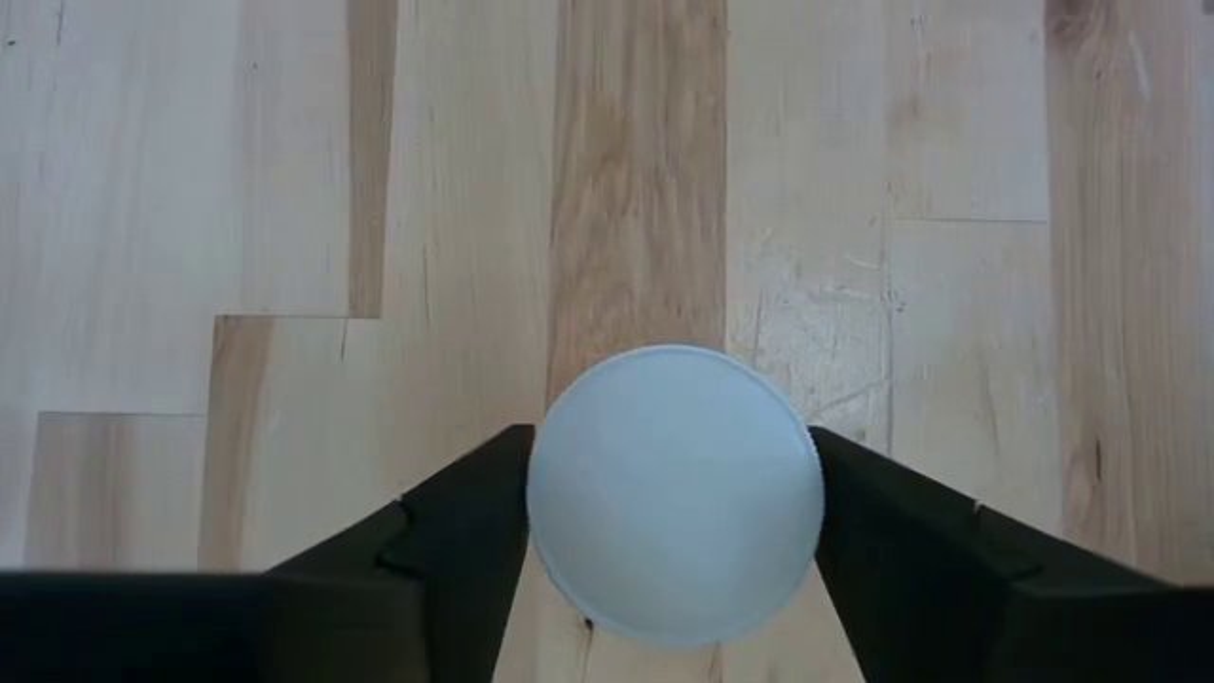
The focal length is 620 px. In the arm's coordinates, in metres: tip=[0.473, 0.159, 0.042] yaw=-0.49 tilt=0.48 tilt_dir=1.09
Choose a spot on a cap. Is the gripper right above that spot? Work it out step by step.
Cap: at (676, 496)
Going straight down, the gripper lands at: (666, 449)
Offset right in the picture ~ 0.000 m
Offset up in the picture ~ -0.006 m
Picture right, in the arm's axes = (cos(yaw), sin(yaw)) = (cos(-0.49), sin(-0.49)) = (0.882, -0.471)
Picture up, in the arm's axes = (-sin(yaw), cos(yaw)) = (0.471, 0.882)
Move = offset right * picture right + offset up * picture up = 0.000 * (0.882, -0.471) + (-0.006) * (0.471, 0.882) = (-0.003, -0.005) m
Target = tip + move = (0.473, 0.159) + (-0.003, -0.005) = (0.470, 0.154) m
Length of the move = sqrt((-0.003)**2 + (-0.005)**2) = 0.006 m
Lined up (within 0.02 m)? 0.006 < 0.02, so yes
